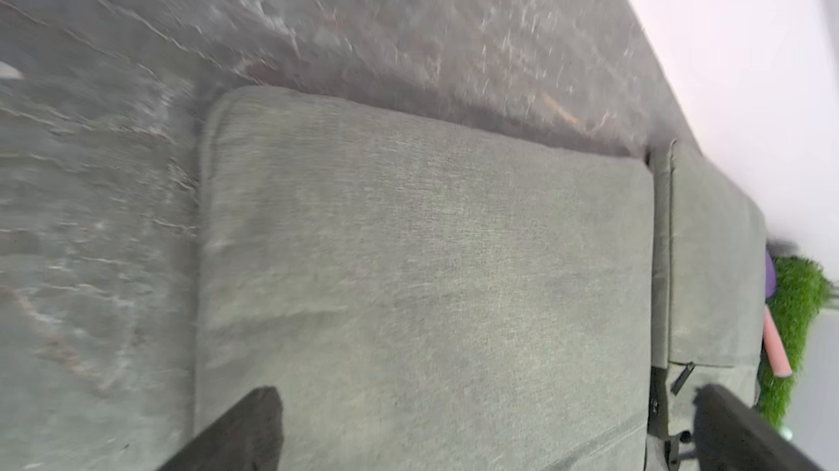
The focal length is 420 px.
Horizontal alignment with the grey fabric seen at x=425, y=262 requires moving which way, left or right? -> left
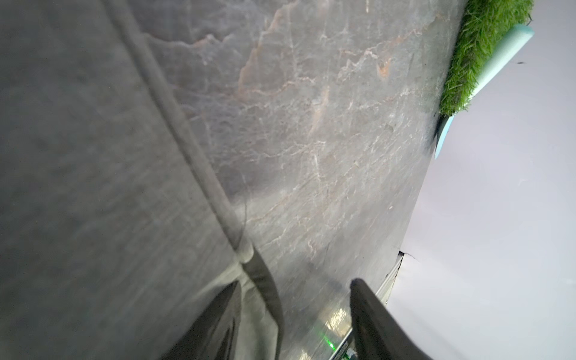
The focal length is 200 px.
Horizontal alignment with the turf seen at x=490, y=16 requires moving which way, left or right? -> right
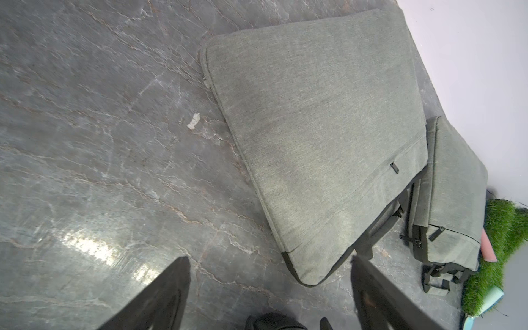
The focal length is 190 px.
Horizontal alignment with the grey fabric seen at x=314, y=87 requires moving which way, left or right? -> right
